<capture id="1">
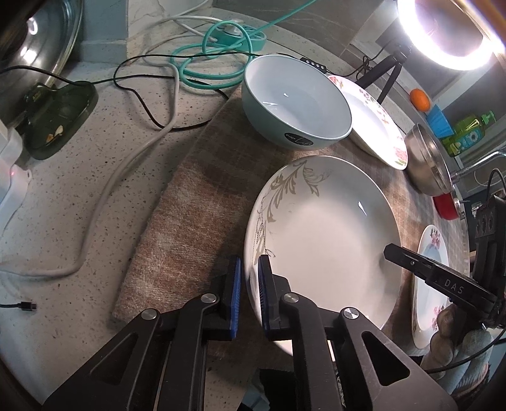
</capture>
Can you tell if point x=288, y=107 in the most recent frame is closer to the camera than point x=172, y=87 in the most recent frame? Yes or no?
Yes.
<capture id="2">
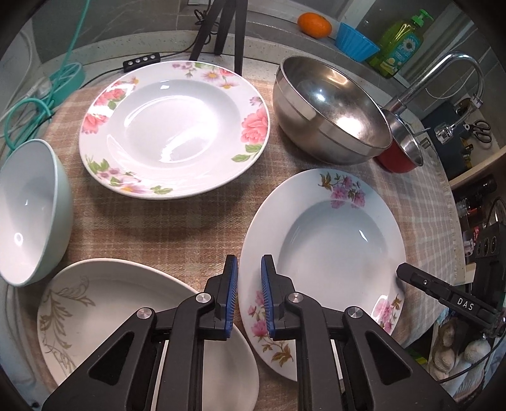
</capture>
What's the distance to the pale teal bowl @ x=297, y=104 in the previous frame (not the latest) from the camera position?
It's 17.9cm away.
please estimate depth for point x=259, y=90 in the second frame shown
It's about 23.0cm away.
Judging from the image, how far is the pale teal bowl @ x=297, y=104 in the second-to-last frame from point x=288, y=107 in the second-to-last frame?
approx 1.3cm
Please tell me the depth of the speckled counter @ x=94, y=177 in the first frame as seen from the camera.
The camera is 15.1cm from the speckled counter @ x=94, y=177 in the first frame.
